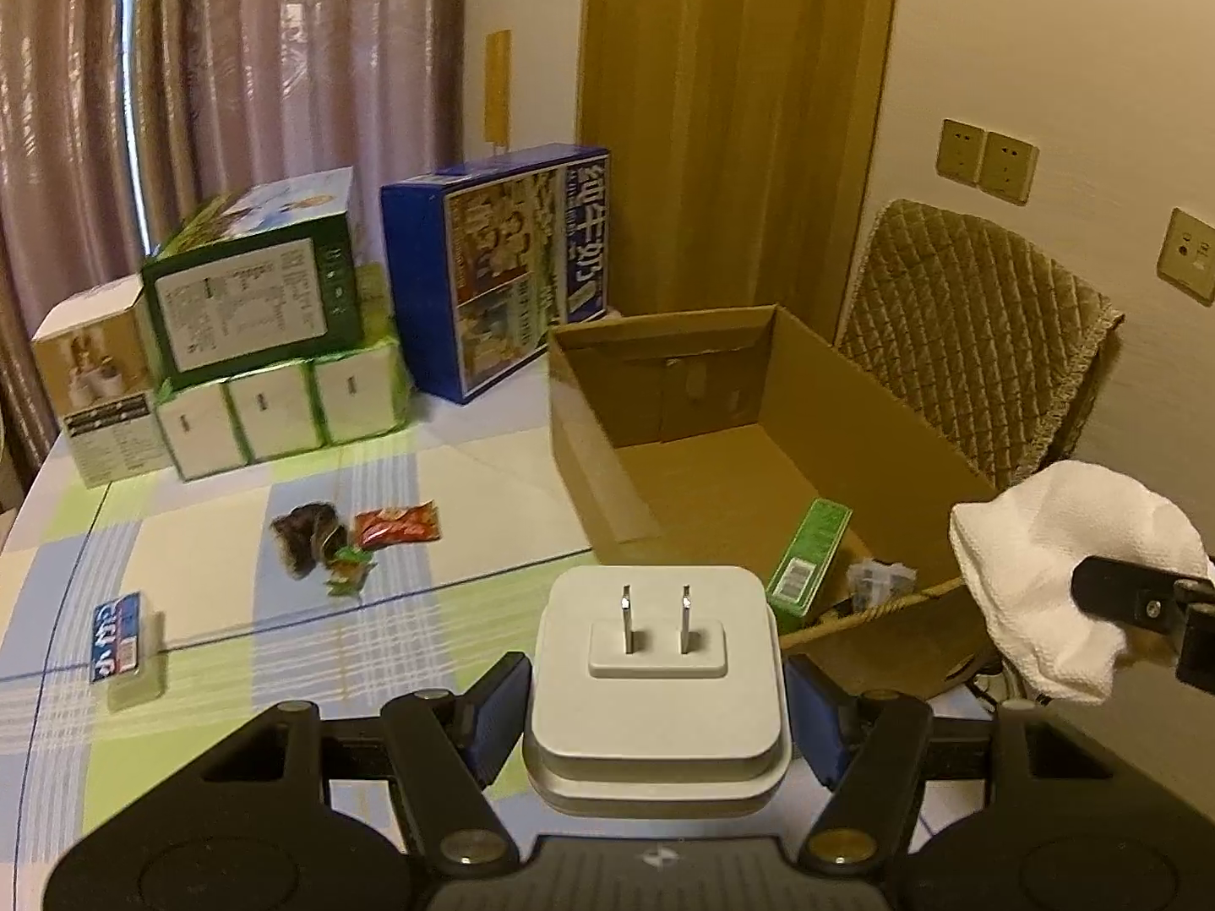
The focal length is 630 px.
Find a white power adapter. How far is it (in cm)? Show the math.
Pixel: (658, 685)
Edge pixels: (533, 690), (784, 692)
Size in pixels = √((784 − 533)² + (692 − 690)²) = 251 px
True size ≈ 5.5 cm
Distance = focal length × true size ÷ size in pixels = 630 × 5.5 ÷ 251 = 13.8 cm
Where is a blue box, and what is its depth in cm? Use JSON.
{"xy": [498, 271], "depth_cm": 59.2}
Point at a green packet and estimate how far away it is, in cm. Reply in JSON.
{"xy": [812, 552], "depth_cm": 40.9}
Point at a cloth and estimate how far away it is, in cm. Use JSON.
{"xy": [1065, 559], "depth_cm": 18.5}
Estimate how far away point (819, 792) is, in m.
0.331
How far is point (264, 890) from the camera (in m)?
0.045
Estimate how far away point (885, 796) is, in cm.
7.0
